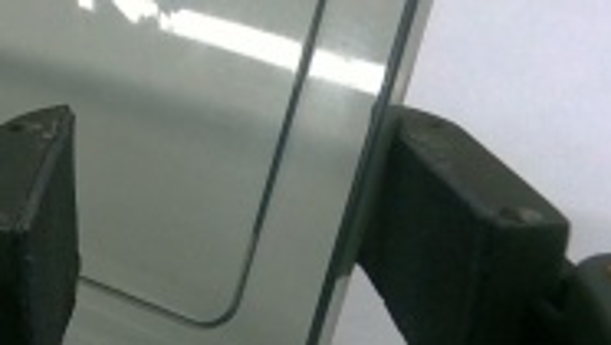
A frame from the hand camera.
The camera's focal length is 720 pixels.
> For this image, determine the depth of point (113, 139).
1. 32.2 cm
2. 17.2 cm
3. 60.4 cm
2. 17.2 cm
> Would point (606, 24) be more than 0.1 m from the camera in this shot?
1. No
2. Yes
2. Yes
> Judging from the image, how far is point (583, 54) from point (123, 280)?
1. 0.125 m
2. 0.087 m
1. 0.125 m
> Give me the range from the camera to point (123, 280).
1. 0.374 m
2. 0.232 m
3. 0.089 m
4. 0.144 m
4. 0.144 m
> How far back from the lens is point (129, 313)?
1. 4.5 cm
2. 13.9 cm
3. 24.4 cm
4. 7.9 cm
2. 13.9 cm
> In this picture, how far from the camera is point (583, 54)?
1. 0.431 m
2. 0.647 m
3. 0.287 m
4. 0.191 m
4. 0.191 m
